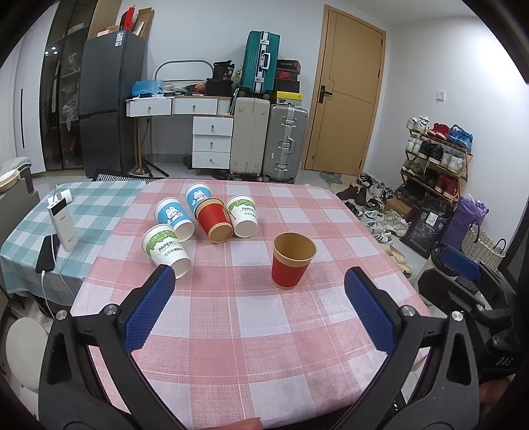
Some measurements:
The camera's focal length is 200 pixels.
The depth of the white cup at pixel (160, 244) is 15in.
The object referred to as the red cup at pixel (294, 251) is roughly 5in long.
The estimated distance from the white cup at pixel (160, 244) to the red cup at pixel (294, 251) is 11in.
